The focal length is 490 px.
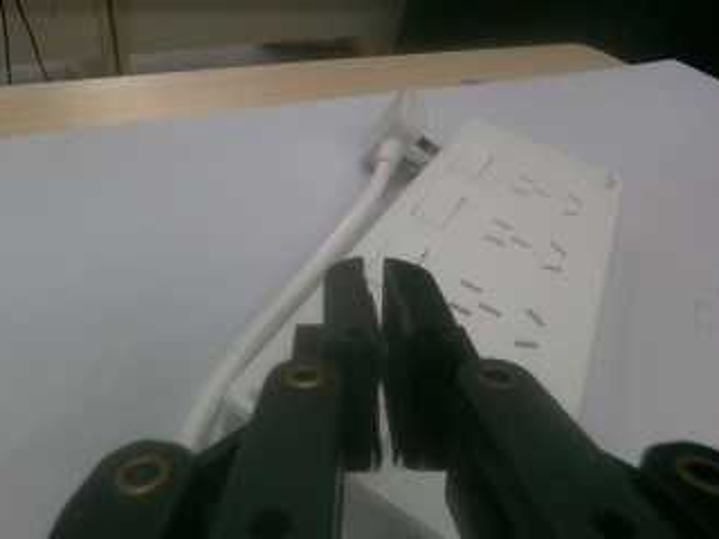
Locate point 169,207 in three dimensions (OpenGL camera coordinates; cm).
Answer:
(-8.2, 2.7, -20.3)

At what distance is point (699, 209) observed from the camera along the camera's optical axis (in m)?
0.300

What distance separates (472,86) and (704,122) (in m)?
0.198

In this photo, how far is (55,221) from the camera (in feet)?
0.602

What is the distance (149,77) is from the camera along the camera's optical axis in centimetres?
32.1

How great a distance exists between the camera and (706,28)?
75.0cm

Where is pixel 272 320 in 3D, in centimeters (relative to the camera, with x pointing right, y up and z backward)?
(-3.0, -1.7, -16.3)

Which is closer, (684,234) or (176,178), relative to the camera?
(176,178)

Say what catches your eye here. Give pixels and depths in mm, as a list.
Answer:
- white power strip (511, 270): 183 mm
- plug (405, 124): 238 mm

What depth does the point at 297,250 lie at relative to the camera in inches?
7.93

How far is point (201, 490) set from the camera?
59 mm

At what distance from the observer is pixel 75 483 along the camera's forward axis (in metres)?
0.121

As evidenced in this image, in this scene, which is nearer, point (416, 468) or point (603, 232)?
point (416, 468)

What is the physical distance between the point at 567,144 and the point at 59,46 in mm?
1246

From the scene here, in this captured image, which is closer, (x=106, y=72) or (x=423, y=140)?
(x=423, y=140)

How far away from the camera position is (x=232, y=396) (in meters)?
0.103

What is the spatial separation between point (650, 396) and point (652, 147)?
23.4 cm

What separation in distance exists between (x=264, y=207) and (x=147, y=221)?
0.165 ft
